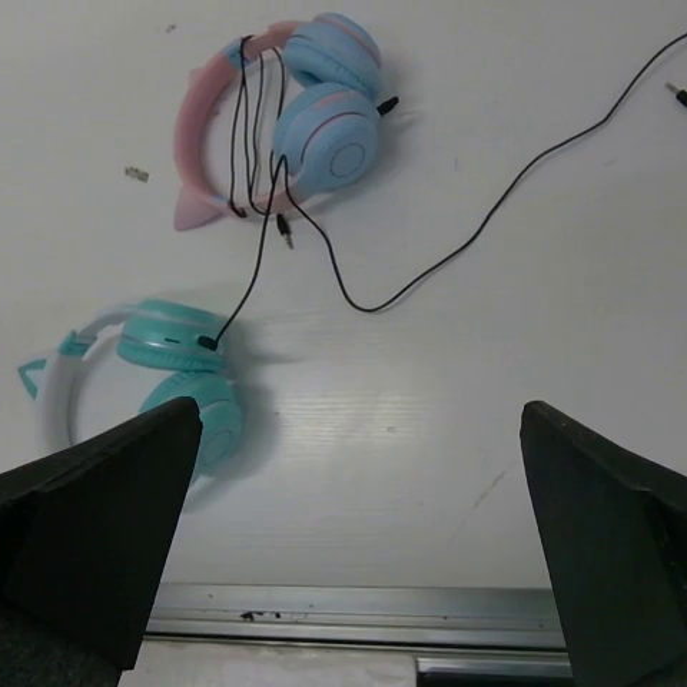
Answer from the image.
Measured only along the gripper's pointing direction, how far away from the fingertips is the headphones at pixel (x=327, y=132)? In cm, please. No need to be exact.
32 centimeters.
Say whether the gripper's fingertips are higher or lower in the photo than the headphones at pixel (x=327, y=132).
Lower.
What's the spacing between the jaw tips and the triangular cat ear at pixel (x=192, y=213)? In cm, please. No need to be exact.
43 centimeters.
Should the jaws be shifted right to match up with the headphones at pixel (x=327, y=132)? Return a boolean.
False
